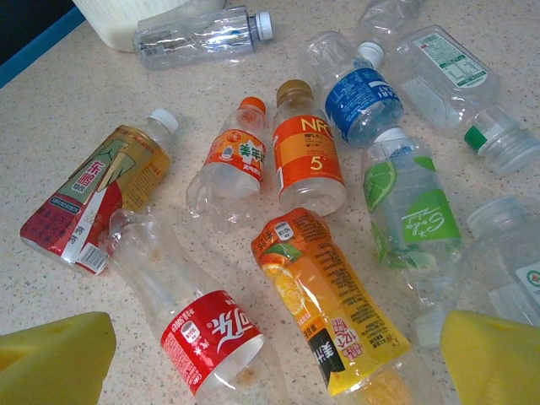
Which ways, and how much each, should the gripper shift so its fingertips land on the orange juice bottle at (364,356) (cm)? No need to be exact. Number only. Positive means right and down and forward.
(5, 10, 7)
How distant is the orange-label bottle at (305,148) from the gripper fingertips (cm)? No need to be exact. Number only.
21
